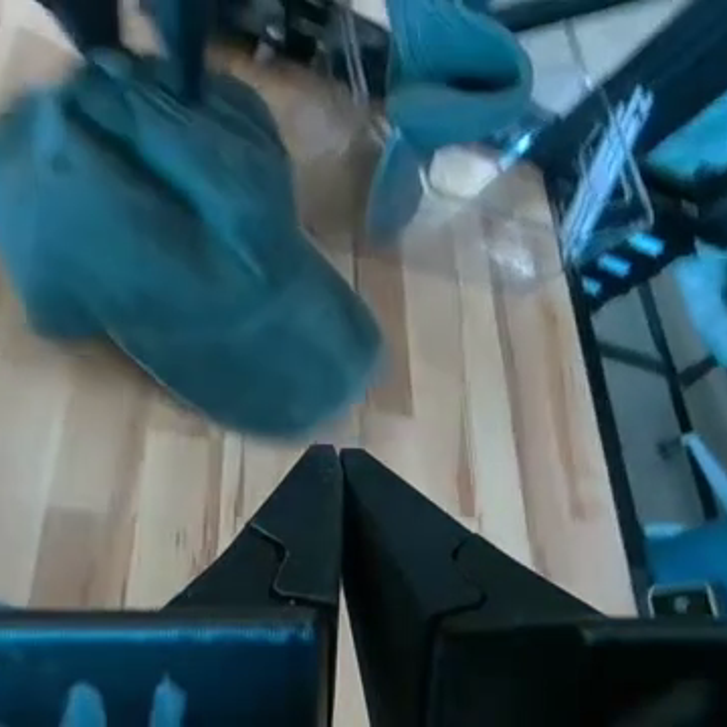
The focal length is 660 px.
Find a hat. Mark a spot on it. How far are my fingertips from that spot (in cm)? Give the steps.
Where the fingertips would meet: pixel (350, 483), depth ≈ 11.0 cm
Hat: pixel (134, 178), depth ≈ 32.8 cm
Forward = object depth - fingertip depth = 32.8 - 11.0 = 21.8 cm
Right of the fingertips ≈ -8.8 cm
Down from the fingertips ≈ -11.5 cm
Total distance = √(forward² + right² + down²) = √(21.8² + (-8.8)² + (-11.5)²) = 26.2 cm
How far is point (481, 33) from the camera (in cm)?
34.0
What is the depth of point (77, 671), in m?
0.035
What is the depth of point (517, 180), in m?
0.626
